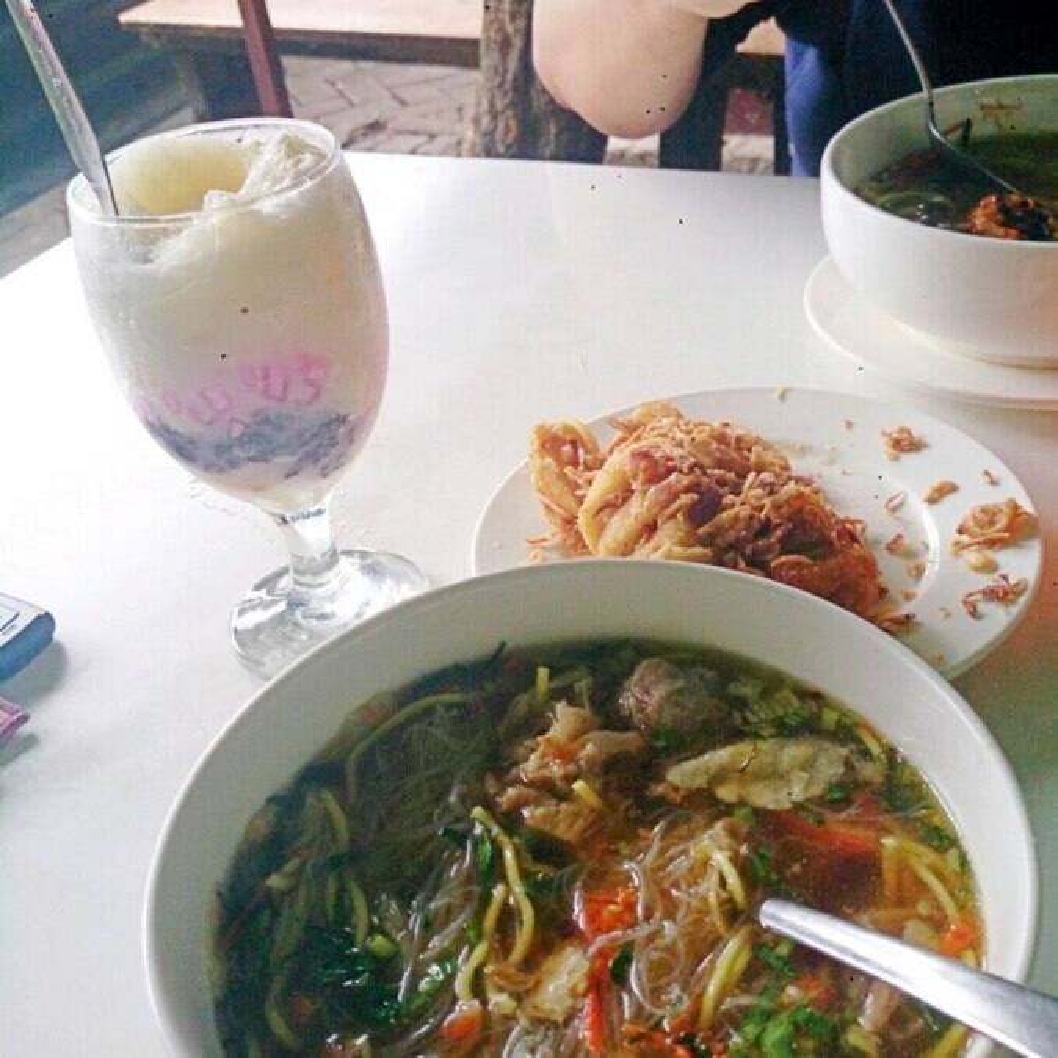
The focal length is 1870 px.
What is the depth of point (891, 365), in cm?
62.7
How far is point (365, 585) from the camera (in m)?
0.561
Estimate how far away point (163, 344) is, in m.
0.488
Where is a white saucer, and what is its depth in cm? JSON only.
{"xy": [853, 491], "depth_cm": 57.0}
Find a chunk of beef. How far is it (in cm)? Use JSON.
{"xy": [770, 771], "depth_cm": 45.0}
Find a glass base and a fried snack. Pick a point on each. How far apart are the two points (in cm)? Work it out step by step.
Glass base: at (318, 613), depth ≈ 55.1 cm
Fried snack: at (699, 503), depth ≈ 52.2 cm
Offset across the image ≈ 11.4 cm
Depth offset = 55.1 − 52.2 = 2.9 cm
Total distance = √(offset across the image² + depth offset²) = √(11.4² + 2.9²) = 11.8 cm
